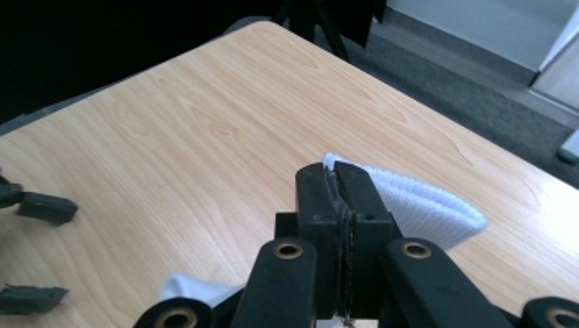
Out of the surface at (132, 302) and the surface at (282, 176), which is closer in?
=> The surface at (132, 302)
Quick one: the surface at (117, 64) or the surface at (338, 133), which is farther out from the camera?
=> The surface at (117, 64)
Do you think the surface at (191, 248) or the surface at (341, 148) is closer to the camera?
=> The surface at (191, 248)
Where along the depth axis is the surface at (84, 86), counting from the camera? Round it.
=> About 120 centimetres
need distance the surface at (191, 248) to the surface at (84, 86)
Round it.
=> About 112 centimetres
